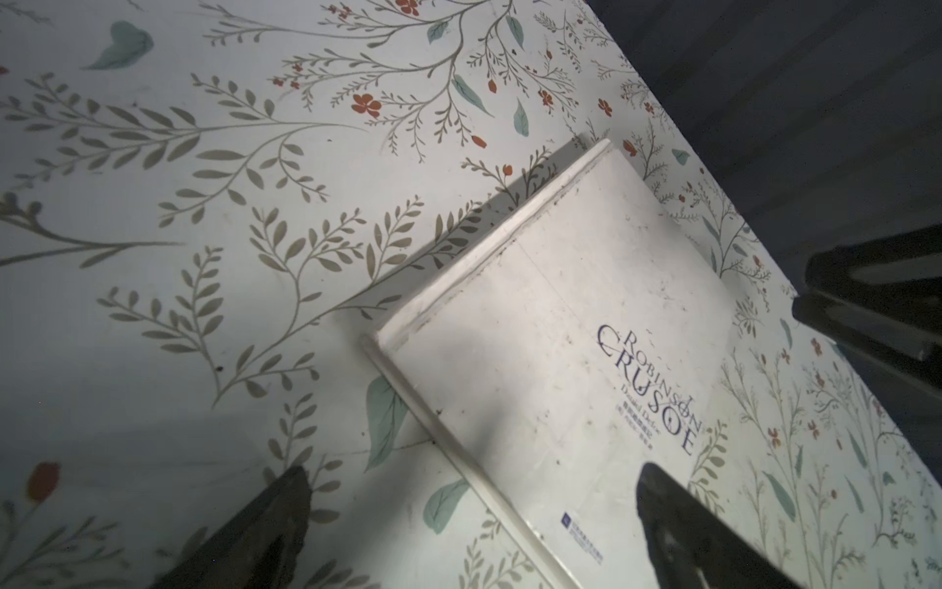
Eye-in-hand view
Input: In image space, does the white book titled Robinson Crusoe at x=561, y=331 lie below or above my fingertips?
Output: above
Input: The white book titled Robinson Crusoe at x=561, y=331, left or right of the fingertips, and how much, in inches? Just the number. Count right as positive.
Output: +1.8
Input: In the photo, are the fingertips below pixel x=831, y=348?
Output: yes
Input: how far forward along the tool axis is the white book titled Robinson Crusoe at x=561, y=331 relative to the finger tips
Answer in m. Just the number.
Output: 0.072
